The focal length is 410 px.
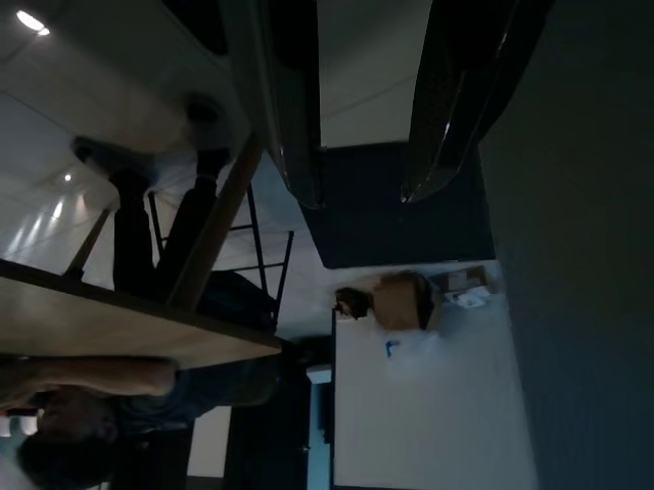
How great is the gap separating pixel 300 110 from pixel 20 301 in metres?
0.527

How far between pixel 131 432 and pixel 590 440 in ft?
3.229

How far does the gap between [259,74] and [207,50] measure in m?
1.054

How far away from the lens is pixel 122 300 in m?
0.485

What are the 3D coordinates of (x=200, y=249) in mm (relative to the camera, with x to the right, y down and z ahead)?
(-228, -6, 745)

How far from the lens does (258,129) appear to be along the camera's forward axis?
0.078 meters

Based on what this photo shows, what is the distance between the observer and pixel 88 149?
4.190 feet

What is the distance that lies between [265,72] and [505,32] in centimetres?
3.7

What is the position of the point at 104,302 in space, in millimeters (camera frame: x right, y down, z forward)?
(-253, 57, 466)

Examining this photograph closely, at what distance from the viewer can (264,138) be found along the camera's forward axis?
79mm

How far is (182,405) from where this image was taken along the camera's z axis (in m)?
1.018

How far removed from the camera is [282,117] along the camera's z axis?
0.072m

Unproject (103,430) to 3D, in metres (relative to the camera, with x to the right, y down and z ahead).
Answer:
(-0.513, 0.409, 0.936)

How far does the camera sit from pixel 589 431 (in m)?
0.361

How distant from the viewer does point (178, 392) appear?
98.8 cm

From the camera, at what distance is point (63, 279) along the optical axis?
1.408 ft

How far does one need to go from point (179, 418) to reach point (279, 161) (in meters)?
1.101
